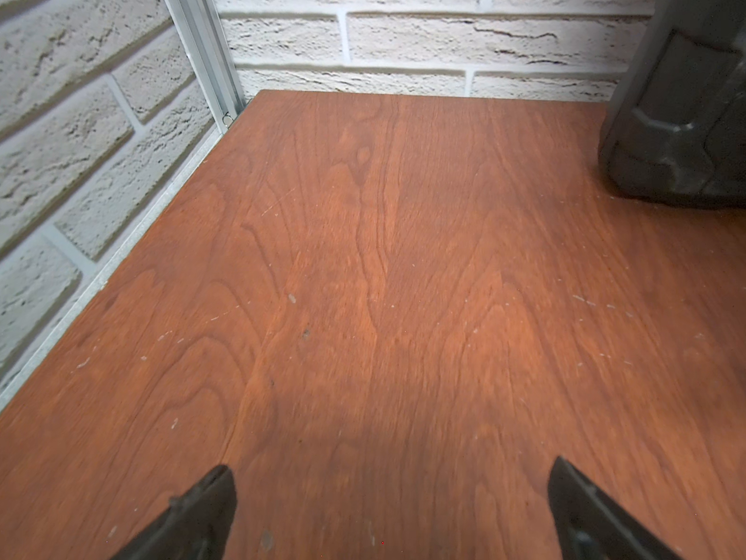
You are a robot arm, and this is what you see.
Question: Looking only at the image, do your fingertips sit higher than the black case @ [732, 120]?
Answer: No

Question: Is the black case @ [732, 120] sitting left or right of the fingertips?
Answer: Right

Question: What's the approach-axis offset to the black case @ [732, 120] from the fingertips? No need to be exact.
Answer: About 14 centimetres

